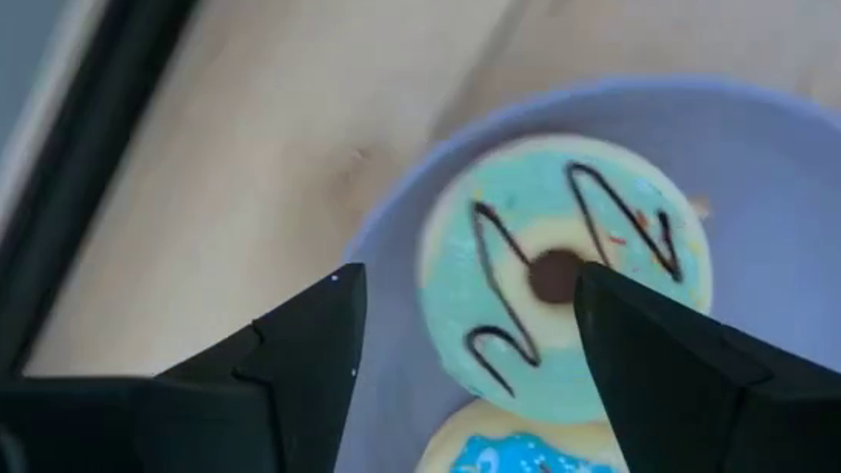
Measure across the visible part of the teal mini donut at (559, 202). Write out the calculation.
Actual size: about 7.8 cm
Edge pixels: (453, 375), (657, 168)
Size in the image = sqrt((657 - 453)^2 + (375 - 168)^2) = 291 px
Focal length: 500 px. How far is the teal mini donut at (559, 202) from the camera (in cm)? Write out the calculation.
Depth = focal length * actual size / size in the image = 500 * 7.8 / 291 = 13.4 cm
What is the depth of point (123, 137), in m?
0.18
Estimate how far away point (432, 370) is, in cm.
16.8
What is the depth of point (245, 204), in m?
0.18
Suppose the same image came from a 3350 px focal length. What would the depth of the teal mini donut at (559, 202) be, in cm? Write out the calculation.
Depth = focal length * actual size / size in the image = 3350 * 7.8 / 291 = 89.8 cm
